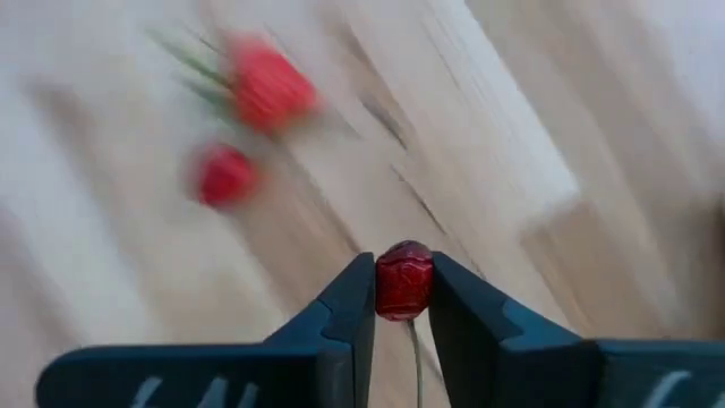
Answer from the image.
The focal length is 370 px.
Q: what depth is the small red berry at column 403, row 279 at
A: 0.093 meters
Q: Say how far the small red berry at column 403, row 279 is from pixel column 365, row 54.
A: 0.096 meters
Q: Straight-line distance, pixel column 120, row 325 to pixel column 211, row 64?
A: 0.120 meters
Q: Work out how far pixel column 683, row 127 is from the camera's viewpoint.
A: 0.141 meters
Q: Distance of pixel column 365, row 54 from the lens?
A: 0.147 meters
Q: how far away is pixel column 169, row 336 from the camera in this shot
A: 0.159 meters
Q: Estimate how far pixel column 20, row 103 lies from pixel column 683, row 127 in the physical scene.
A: 0.272 meters
